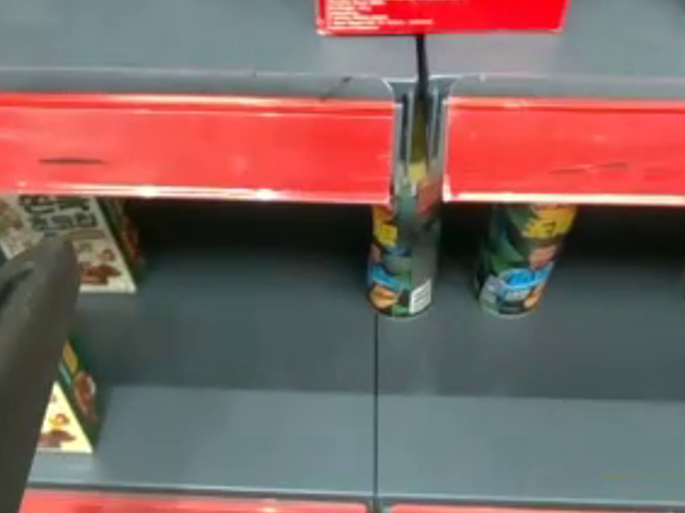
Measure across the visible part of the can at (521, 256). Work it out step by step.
Real size ≈ 6.3 cm
Edges: (482, 246), (552, 264)
Size in the image = √((552 − 482)² + (264 − 246)²) = 72 px
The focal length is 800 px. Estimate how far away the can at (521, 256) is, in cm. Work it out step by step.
Distance = focal length × real size ÷ size in the image = 800 × 6.3 ÷ 72 = 70.0 cm
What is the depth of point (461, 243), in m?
0.806
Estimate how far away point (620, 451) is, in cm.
68.0
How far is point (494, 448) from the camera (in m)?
0.677
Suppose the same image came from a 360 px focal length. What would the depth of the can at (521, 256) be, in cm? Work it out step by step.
Distance = focal length × real size ÷ size in the image = 360 × 6.3 ÷ 72 = 31.5 cm
